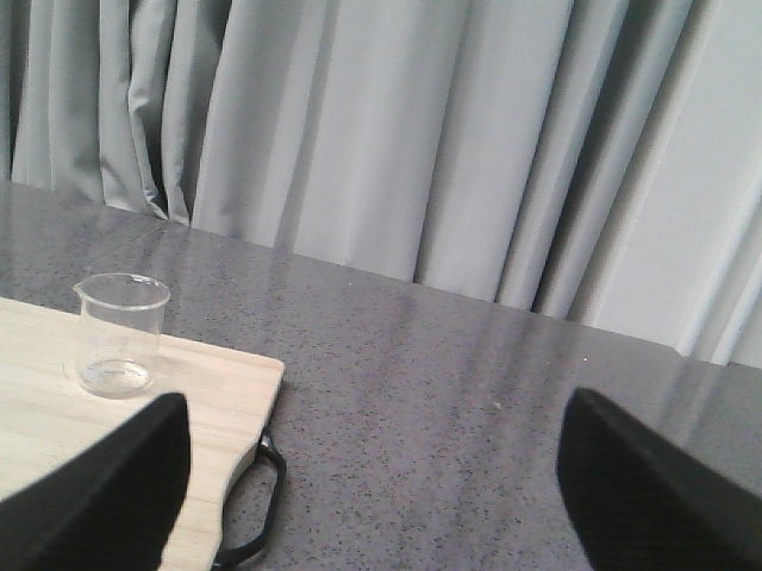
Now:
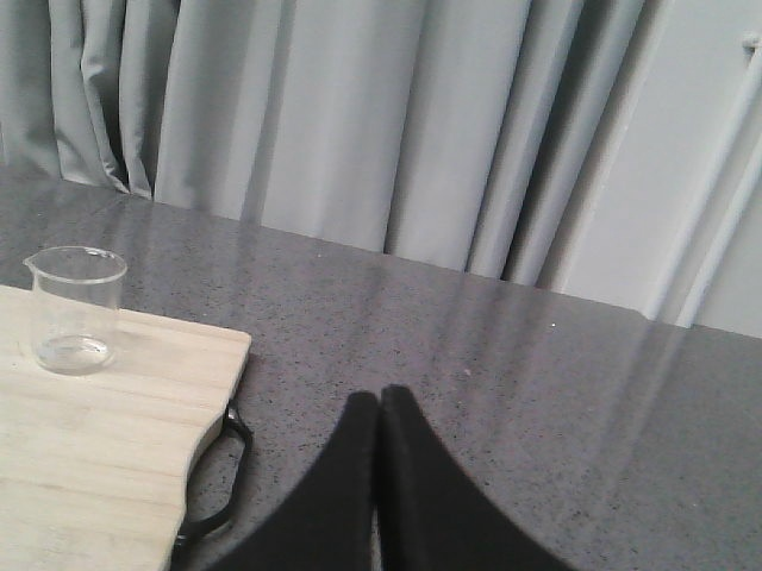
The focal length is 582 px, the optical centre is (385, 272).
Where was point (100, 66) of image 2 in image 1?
[145, 98]
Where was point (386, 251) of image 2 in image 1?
[415, 280]
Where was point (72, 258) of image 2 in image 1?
[118, 285]
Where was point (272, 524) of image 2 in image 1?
on the gripper
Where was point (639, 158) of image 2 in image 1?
[673, 192]
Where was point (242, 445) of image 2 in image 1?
[275, 473]
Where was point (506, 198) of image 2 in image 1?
[537, 229]
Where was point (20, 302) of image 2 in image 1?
[67, 326]
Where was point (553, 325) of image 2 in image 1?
[584, 359]
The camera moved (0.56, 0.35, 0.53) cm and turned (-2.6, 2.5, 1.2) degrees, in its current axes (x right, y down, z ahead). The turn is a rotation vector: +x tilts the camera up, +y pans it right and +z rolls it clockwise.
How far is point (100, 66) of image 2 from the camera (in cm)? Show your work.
Same point in image 1: (145, 98)
Lens distortion: small
With the camera's turn undone = (145, 98) rotated by (2.6, -2.5, -1.2) degrees = (107, 71)
Shift in x = 107 − 100 = 7 px, too small to triangulate
Depth by eye ≈ 65.0 cm
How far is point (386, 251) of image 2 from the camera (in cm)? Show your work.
Same point in image 1: (415, 280)
Lens distortion: small
With the camera's turn undone = (415, 280) rotated by (2.6, -2.5, -1.2) degrees = (389, 253)
Shift in x = 389 − 386 = 3 px, too small to triangulate
Depth by eye ≈ 76.6 cm
